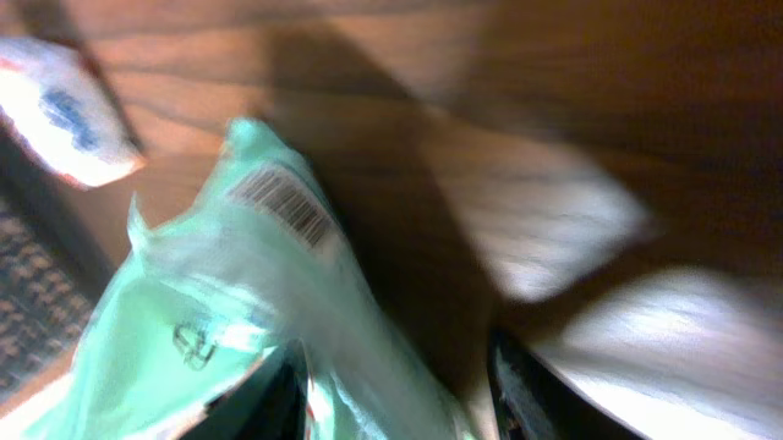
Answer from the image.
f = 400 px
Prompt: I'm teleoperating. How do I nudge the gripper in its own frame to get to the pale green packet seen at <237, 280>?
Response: 4 centimetres left, 2 centimetres up and 1 centimetre forward

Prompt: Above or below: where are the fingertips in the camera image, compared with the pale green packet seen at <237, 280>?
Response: below

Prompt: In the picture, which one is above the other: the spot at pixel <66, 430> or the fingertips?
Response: the fingertips

